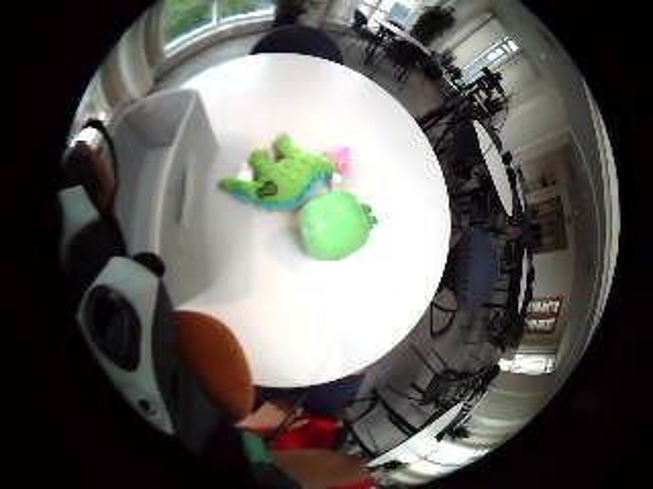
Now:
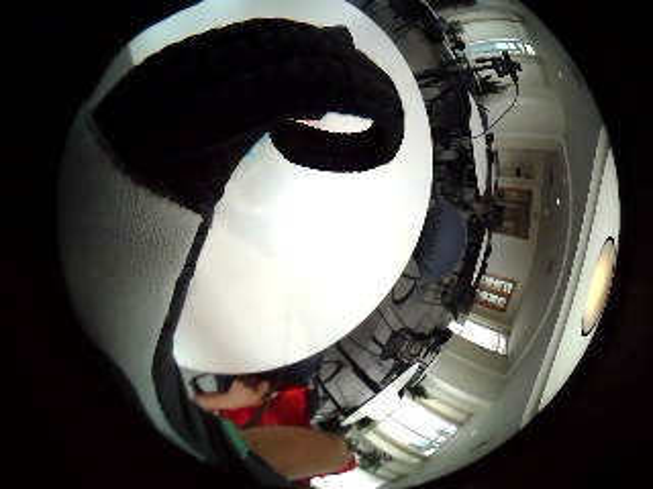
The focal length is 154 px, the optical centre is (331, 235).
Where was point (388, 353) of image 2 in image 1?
[429, 397]
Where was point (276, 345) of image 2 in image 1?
[313, 359]
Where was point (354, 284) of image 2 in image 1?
[385, 304]
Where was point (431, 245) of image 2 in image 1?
[465, 275]
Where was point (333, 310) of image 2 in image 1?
[367, 329]
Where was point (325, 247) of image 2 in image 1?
[358, 270]
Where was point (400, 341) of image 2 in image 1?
[443, 383]
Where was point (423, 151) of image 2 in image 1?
[434, 185]
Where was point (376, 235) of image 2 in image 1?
[402, 260]
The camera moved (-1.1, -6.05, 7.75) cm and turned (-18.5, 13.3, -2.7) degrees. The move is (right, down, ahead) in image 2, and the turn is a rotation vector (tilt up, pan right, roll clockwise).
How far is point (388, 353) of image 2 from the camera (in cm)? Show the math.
In image 1: (429, 397)
Lens distortion: too large to triangulate
Depth by eye ~ 158.8 cm
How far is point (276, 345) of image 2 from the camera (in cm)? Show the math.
In image 1: (313, 359)
Lens distortion: too large to triangulate
Depth by eye ~ 28.1 cm
